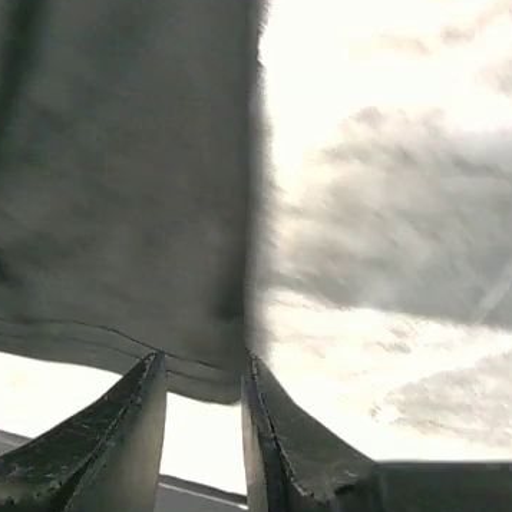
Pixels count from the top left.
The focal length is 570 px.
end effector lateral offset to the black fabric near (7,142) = left: 2.3 inches
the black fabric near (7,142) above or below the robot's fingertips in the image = above
